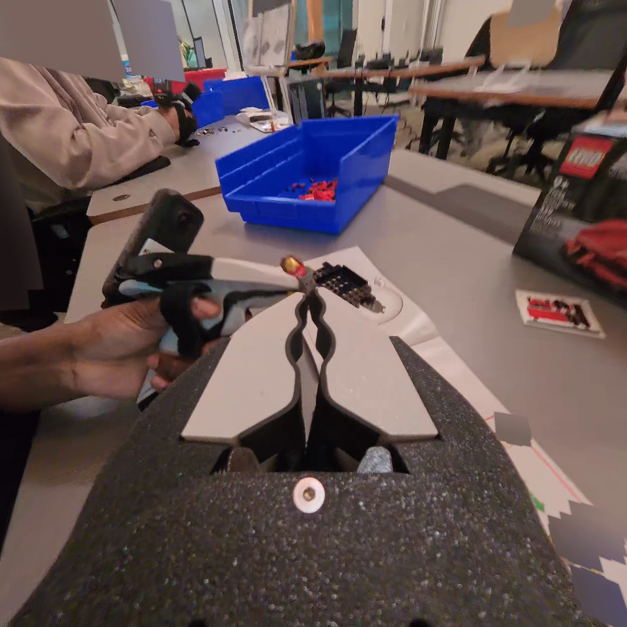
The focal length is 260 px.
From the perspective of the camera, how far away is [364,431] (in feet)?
0.21

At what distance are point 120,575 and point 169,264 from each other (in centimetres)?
16.1

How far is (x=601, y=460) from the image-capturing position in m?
0.18

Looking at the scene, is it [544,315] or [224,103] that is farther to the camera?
[224,103]

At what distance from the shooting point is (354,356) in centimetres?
8.6

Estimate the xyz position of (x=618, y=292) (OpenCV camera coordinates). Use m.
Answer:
(0.311, -0.021, 0.267)

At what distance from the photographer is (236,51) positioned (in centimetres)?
479.3

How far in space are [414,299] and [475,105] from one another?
6.357 ft

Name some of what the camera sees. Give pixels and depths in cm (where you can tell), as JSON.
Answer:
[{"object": "black studded plate assembly", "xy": [346, 283], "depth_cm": 32.9}, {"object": "small grey toy wrench", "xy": [307, 282]}, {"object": "beige sleeve", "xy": [68, 129], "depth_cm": 55.8}, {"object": "open instruction booklet", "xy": [407, 325], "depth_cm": 27.5}, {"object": "sticker sheet", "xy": [556, 313], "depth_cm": 27.2}, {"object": "blue bin", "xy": [305, 176], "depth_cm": 61.1}]

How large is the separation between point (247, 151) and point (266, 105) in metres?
1.18

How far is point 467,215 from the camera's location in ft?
1.41

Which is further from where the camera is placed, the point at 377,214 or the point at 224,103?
the point at 224,103

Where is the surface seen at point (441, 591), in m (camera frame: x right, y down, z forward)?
(0.019, 0.041, 0.039)

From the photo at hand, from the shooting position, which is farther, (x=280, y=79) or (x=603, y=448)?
(x=280, y=79)

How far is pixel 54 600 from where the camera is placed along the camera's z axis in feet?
0.14

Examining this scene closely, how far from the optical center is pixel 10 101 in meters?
0.51

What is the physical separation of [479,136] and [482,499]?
9.920 ft

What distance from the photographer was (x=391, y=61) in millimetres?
2055
